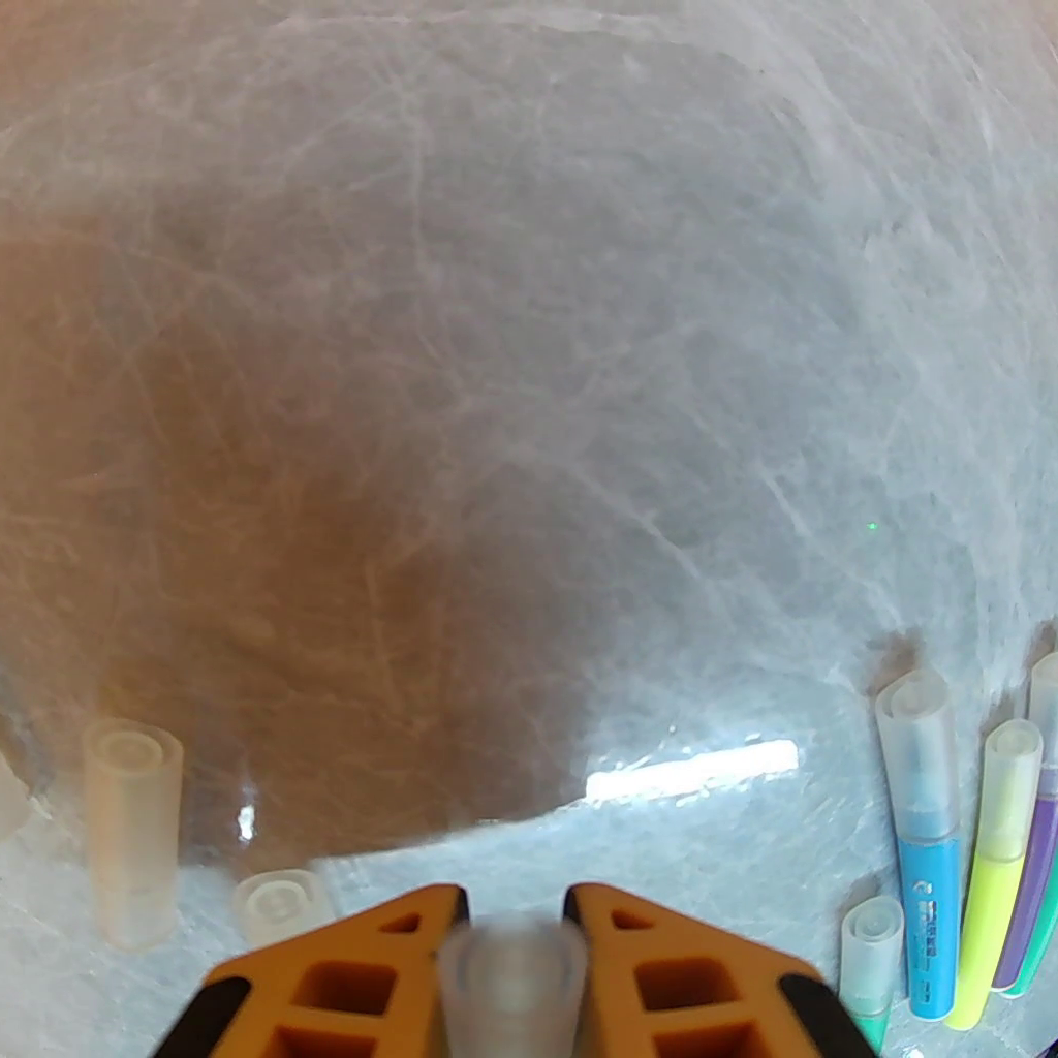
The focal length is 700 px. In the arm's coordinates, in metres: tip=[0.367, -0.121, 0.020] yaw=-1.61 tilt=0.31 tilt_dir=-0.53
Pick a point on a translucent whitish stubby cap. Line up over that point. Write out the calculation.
Translucent whitish stubby cap: at (279, 905)
Going straight down, the gripper lands at: (450, 831)
Error right in the picture: about -0.029 m
Error up in the picture: about -0.013 m
Picture right, in the arm's axes = (cos(yaw), sin(yaw)) = (cos(-1.61), sin(-1.61)) = (-0.039, -0.999)
Picture up, in the arm's axes = (-sin(yaw), cos(yaw)) = (0.999, -0.039)
Move = error right * picture right + error up * picture up = -0.029 * (-0.039, -0.999) + (-0.013) * (0.999, -0.039) = (-0.012, 0.029) m
Target = tip + move = (0.367, -0.121) + (-0.012, 0.029) = (0.355, -0.092) m
Distance to move = sqrt((-0.012)^2 + 0.029^2) = 0.031 m
Already lined up (within 0.02 m)? 0.031 >= 0.02, so no
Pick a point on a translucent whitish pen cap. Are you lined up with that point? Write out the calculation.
Translucent whitish pen cap: at (132, 761)
Going straight down, the gripper lands at: (450, 831)
Error right in the picture: about -0.046 m
Error up in the picture: about 0.018 m
Picture right, in the arm's axes = (cos(yaw), sin(yaw)) = (cos(-1.61), sin(-1.61)) = (-0.039, -0.999)
Picture up, in the arm's axes = (-sin(yaw), cos(yaw)) = (0.999, -0.039)
Move = error right * picture right + error up * picture up = -0.046 * (-0.039, -0.999) + 0.018 * (0.999, -0.039) = (0.020, 0.045) m
Target = tip + move = (0.367, -0.121) + (0.020, 0.045) = (0.387, -0.076) m
Distance to move = sqrt(0.020^2 + 0.045^2) = 0.049 m
Lined up (within 0.02 m)? 0.049 >= 0.02, so no
